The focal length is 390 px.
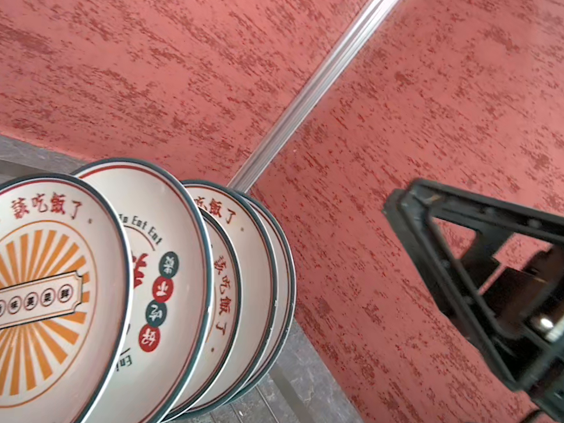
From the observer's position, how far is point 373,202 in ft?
2.593

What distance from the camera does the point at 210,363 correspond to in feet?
0.984

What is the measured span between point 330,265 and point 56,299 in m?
0.626

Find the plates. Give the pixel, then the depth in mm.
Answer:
(20, 313), 242 mm

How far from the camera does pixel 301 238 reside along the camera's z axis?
2.821ft

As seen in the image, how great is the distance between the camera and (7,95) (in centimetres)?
52.0

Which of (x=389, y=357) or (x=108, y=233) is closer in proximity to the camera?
(x=108, y=233)

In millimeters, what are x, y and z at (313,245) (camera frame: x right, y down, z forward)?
(64, 69, 843)

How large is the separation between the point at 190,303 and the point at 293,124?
0.692 metres

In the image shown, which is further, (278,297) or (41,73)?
(41,73)

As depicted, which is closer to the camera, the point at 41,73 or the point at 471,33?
the point at 41,73

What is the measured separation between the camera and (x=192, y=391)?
29.5 cm

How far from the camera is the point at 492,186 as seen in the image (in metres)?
0.689

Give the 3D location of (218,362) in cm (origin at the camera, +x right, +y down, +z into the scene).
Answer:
(-5.0, 10.9, 29.7)

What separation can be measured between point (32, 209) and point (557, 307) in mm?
303

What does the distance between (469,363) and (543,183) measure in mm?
297

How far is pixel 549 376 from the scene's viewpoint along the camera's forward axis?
157 millimetres

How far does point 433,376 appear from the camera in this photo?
68.5 cm
